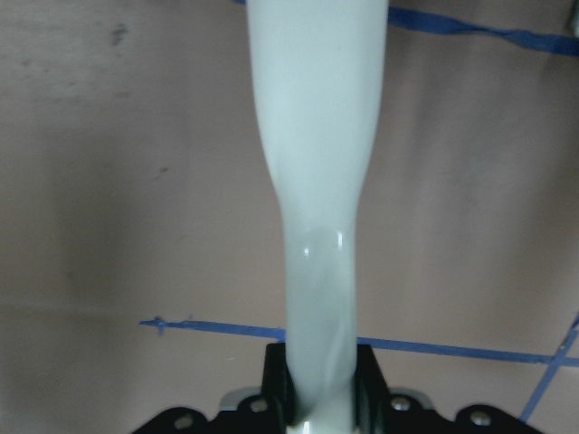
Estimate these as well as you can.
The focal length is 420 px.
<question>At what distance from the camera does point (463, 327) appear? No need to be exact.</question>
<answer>Estimated at 34 centimetres.</answer>
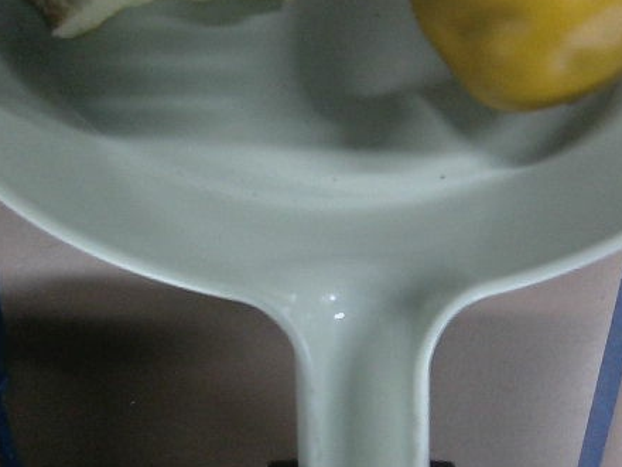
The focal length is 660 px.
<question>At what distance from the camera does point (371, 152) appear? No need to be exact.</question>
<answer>Estimated at 20 centimetres.</answer>
